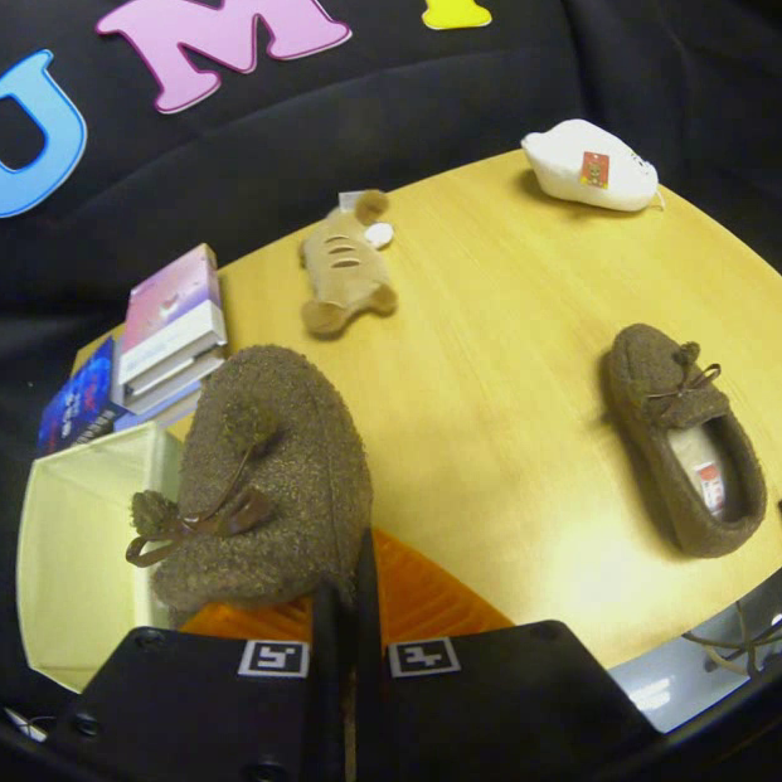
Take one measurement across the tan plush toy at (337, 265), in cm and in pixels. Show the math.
Actual size ≈ 10.2 cm
Edges: (305, 269), (384, 261)
Apparent size = √((384 - 305)² + (269 - 261)²) = 79 px
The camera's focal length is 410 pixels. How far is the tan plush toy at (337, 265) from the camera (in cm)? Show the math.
Distance from the camera = focal length · actual size / apparent size = 410 · 10.2 / 79 = 52.9 cm
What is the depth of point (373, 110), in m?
0.596
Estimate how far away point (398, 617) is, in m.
0.081
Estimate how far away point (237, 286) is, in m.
0.681
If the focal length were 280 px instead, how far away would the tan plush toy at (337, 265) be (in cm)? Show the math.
Distance from the camera = focal length · actual size / apparent size = 280 · 10.2 / 79 = 36.2 cm
